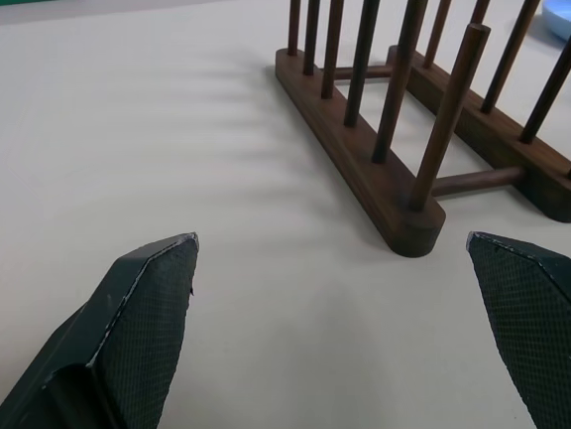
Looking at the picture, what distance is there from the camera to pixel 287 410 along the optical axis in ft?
0.40

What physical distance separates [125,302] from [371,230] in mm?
138

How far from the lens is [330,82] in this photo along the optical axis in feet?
0.78

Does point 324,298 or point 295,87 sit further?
point 295,87

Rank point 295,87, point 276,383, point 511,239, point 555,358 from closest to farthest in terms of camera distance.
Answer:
1. point 555,358
2. point 511,239
3. point 276,383
4. point 295,87

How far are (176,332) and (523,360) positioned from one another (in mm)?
74

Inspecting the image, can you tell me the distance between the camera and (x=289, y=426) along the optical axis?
117 mm

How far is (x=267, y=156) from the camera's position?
227mm

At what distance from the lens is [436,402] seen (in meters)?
0.12

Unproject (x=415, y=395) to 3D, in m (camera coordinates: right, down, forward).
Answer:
(0.043, 0.059, 0.126)

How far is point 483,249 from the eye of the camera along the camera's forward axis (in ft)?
0.31

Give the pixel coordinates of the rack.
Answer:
(397, 121)

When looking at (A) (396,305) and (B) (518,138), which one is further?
(B) (518,138)

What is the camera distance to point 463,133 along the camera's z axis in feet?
0.84

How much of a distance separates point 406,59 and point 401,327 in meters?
0.11

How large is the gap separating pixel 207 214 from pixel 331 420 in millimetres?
106

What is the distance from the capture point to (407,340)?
141 millimetres

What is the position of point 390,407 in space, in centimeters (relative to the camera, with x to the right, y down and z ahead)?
(3.3, 6.2, 12.3)
